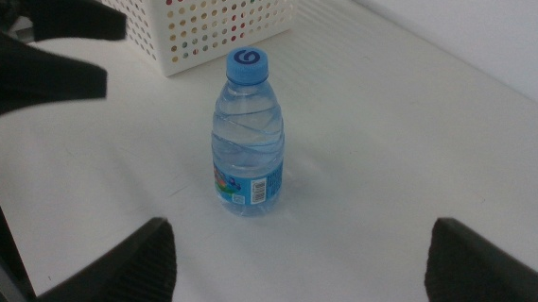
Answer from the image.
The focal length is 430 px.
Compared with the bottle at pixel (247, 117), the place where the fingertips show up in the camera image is lower.
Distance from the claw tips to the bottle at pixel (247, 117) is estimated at 215 millimeters.
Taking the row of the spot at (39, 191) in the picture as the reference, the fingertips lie below it.
